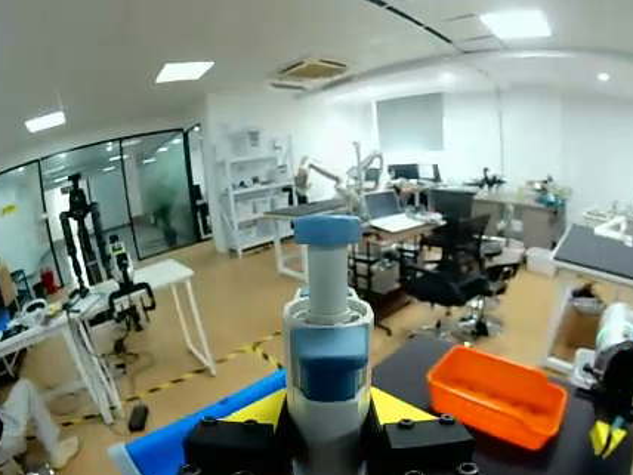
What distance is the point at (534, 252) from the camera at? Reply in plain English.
I'd estimate 3.00 m.
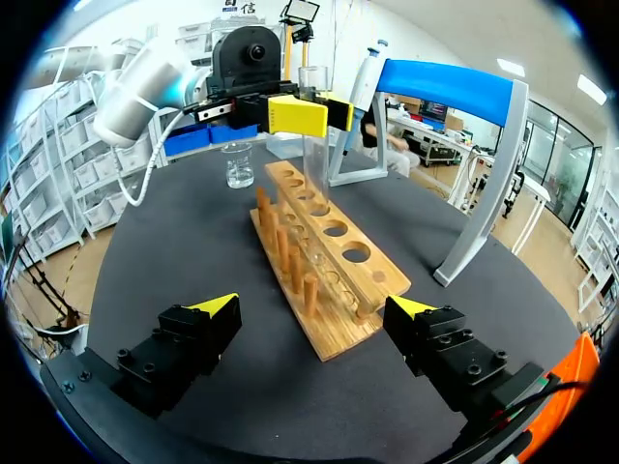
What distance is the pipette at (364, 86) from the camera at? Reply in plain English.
I'd estimate 0.27 m.
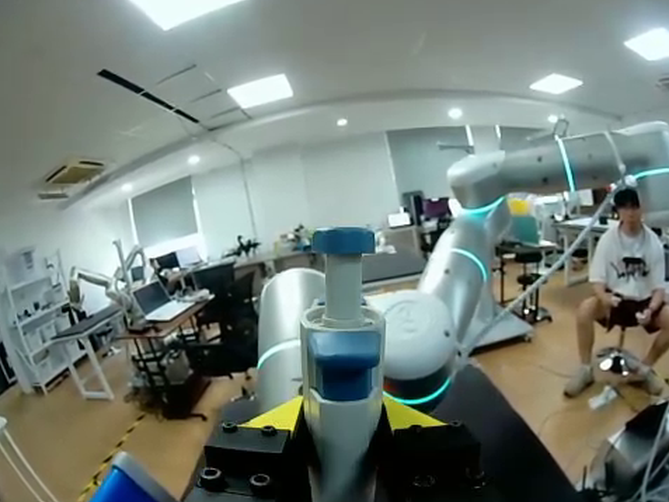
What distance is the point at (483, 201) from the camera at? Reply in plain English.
I'd estimate 0.51 m.
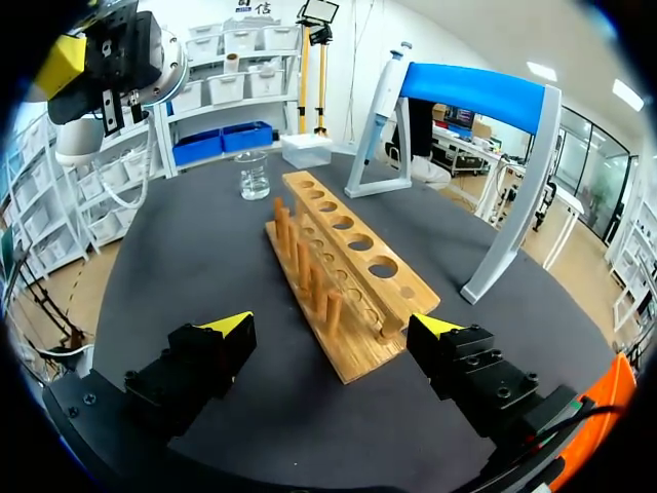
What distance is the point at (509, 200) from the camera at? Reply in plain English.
I'd estimate 2.16 m.
